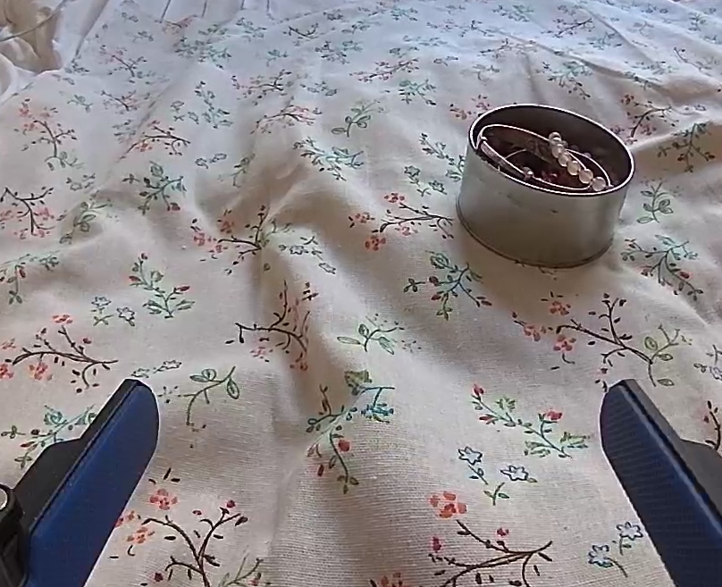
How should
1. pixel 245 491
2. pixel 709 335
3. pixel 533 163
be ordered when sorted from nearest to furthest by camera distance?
pixel 245 491 < pixel 709 335 < pixel 533 163

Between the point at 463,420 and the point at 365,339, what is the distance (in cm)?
5.4

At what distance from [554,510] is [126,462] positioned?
140 millimetres

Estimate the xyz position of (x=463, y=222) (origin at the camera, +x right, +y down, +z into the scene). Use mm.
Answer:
(59, -40, 313)

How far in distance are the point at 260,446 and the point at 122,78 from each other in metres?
0.455

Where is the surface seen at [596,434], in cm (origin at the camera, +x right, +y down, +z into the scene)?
(9.6, 6.0, 20.9)

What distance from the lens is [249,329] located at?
272 millimetres

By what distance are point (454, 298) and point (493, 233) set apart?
0.053 m

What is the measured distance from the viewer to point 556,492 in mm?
180

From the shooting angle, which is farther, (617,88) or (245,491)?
(617,88)

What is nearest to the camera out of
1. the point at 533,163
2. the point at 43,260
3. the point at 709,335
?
the point at 709,335

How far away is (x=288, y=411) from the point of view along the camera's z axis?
9.05 inches

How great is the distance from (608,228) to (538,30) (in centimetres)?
31.8

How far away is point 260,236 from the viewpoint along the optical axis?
32.9 cm

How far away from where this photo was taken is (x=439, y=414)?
0.210 metres

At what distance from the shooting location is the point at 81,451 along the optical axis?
0.284 feet

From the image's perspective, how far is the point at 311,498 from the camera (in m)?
0.182

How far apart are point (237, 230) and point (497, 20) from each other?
1.261 ft

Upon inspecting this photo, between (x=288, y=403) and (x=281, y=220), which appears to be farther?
(x=281, y=220)

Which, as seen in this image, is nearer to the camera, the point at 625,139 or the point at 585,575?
the point at 585,575

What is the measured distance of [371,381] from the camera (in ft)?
0.682

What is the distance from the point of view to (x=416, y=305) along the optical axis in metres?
0.265

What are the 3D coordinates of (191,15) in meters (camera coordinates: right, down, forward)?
(-0.216, -0.343, 0.606)
